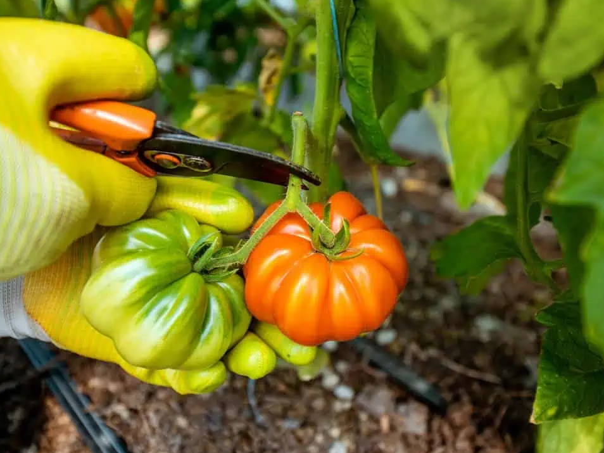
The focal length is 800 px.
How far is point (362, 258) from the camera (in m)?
0.390
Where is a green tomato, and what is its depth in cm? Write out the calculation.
Position in the image: (163, 295)
Edges: (104, 236), (222, 355)
Span in the image = √((222 − 104)² + (355 − 236)²) = 168 px
Actual span ≈ 7.7 cm
Distance = focal length × actual span ÷ span in the image = 800 × 7.7 ÷ 168 = 36.7 cm
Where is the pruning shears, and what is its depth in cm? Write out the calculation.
Position in the image: (164, 146)
Edges: (50, 117), (320, 183)
Span in the image = √((320 − 50)² + (183 − 117)²) = 278 px
Actual span ≈ 12.4 cm
Distance = focal length × actual span ÷ span in the image = 800 × 12.4 ÷ 278 = 35.7 cm
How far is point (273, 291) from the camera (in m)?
0.382
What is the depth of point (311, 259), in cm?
38.6
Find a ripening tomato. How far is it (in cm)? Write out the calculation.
Position in the image: (325, 275)
Edges: (244, 292), (406, 258)
Span in the image = √((406 − 244)² + (292 − 258)²) = 166 px
Actual span ≈ 7.9 cm
Distance = focal length × actual span ÷ span in the image = 800 × 7.9 ÷ 166 = 38.1 cm
